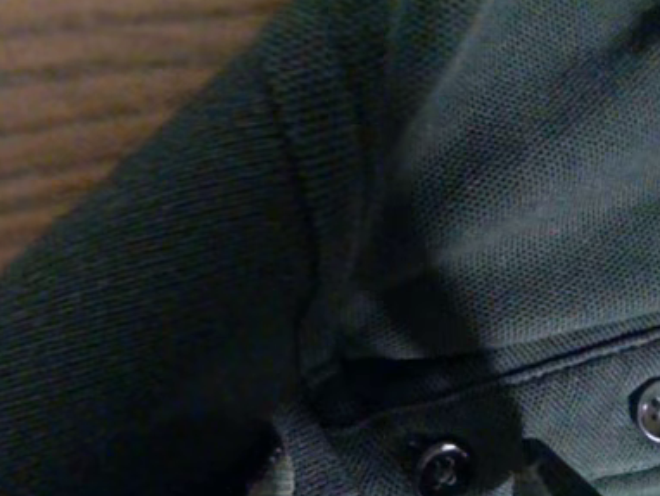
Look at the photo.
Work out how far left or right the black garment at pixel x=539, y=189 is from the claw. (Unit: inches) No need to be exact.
1 in to the right.

